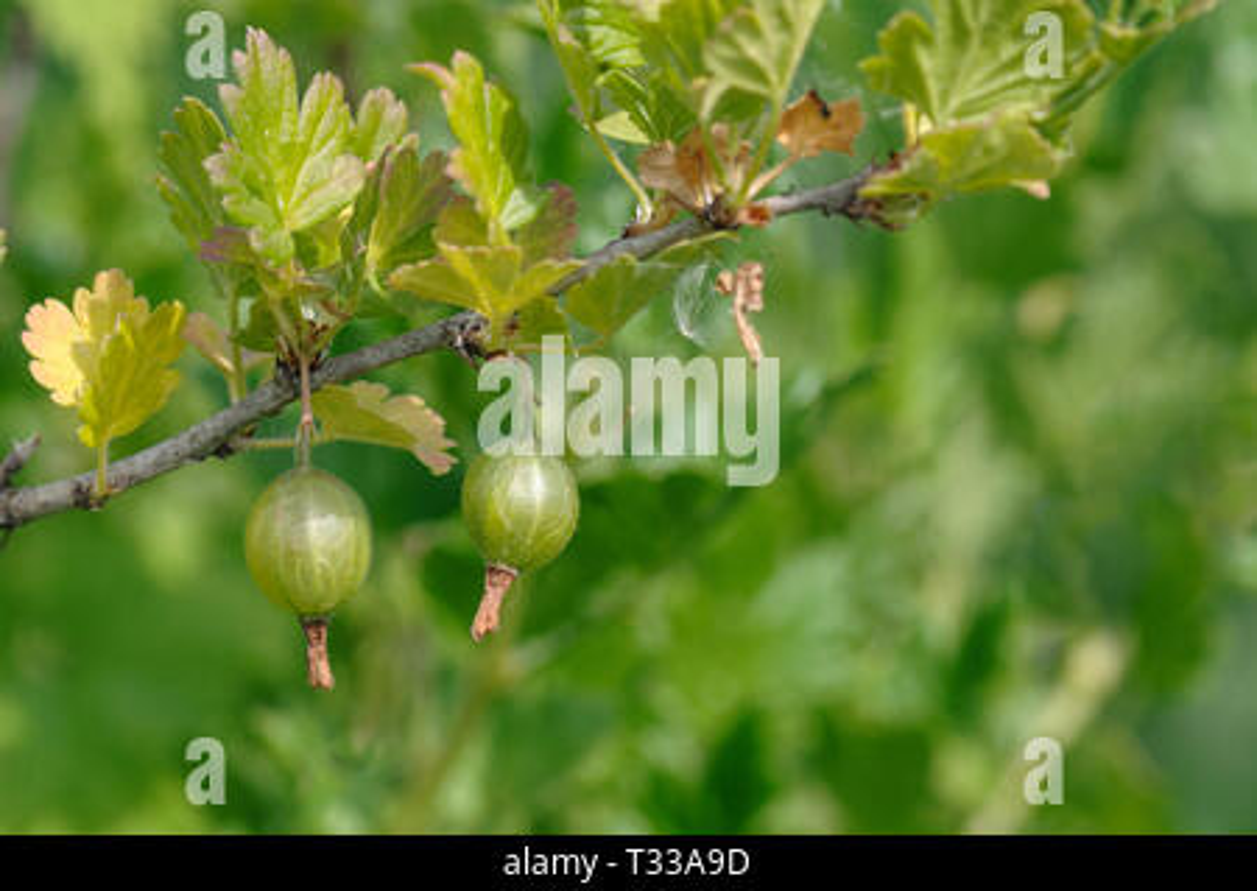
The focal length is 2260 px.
what depth is the green leaf at (283, 152) at
[mm]
About 230mm
distance from camera to the spot at (543, 196)? [mm]
About 233mm
What's the depth to the hanging gooseberry at (308, 554)? [mm]
About 232mm
Depth estimate for the leaf stem at (236, 350), please. [mm]
About 243mm
what depth is the spot at (476, 143) at
[mm]
About 226mm
What distance separates the green leaf at (283, 152) from the yellowing leaf at (107, 356)? [mm]
About 29mm
Estimate how far from the lens the yellowing leaf at (107, 356) is. [mm]
About 237mm
